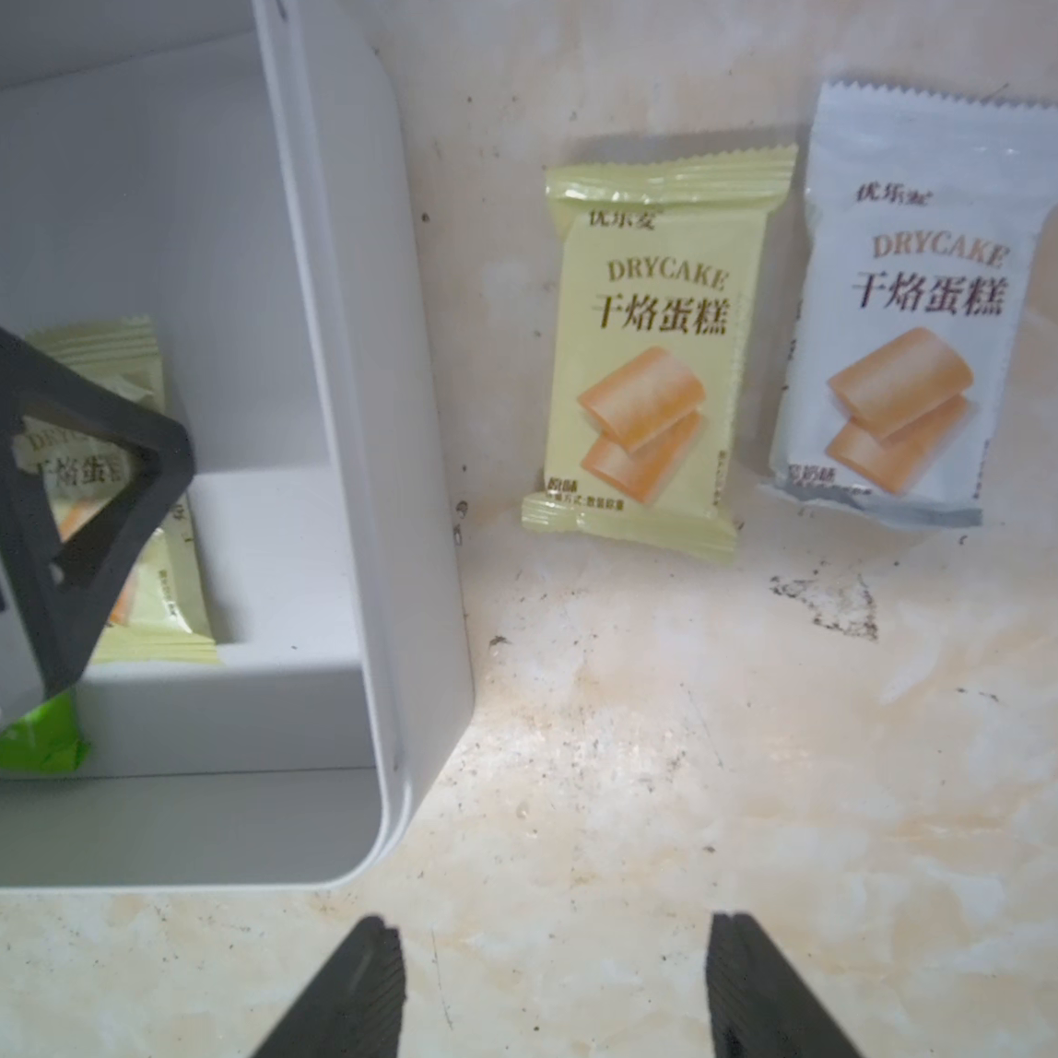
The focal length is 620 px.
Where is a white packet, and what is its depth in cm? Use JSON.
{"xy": [935, 181], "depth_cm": 13.2}
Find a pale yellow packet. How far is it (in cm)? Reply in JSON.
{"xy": [659, 227], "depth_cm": 13.8}
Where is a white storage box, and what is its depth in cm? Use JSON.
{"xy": [20, 150], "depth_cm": 16.3}
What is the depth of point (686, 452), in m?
0.146
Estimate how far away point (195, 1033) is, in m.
0.219
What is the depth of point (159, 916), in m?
0.212
